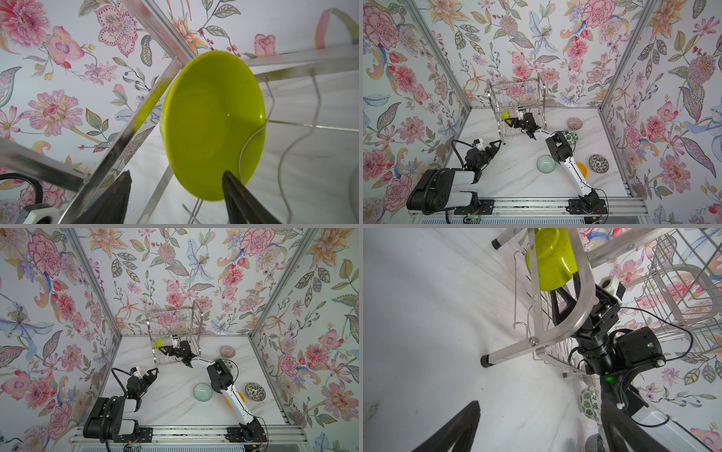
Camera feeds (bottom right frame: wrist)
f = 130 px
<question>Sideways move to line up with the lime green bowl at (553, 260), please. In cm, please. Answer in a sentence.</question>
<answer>Laterally, the lime green bowl at (553, 260) lies away from the gripper tips by 2.3 centimeters right.</answer>
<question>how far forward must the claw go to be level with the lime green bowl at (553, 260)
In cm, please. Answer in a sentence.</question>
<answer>Depth-wise, along the approach, the lime green bowl at (553, 260) lies in front of the fingers by 17.0 centimeters.</answer>
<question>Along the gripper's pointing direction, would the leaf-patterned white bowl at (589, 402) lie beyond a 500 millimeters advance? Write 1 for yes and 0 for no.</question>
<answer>0</answer>
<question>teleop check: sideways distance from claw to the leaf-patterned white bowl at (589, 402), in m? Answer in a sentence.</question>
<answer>The arm's lateral step to align the jaws with the leaf-patterned white bowl at (589, 402) is 0.176 meters right.</answer>
